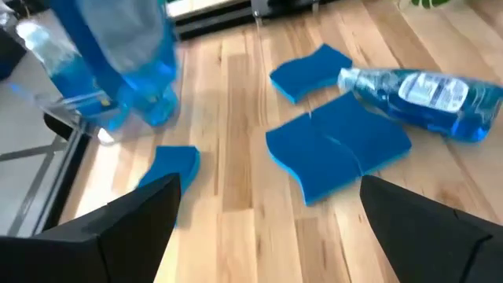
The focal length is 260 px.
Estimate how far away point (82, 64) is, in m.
0.36
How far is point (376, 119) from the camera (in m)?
0.30
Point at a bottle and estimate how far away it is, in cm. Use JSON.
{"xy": [449, 104], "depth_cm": 25.8}
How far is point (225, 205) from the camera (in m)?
0.30
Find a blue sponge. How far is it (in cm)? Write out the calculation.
Location: (308, 74)
Opposite edges: (277, 88), (345, 56)
Apparent size = sqrt((345 - 277)^2 + (88 - 56)^2) = 75 px
True size ≈ 10.9 cm
Distance = focal length * true size / apparent size = 260 * 10.9 / 75 = 37.8 cm
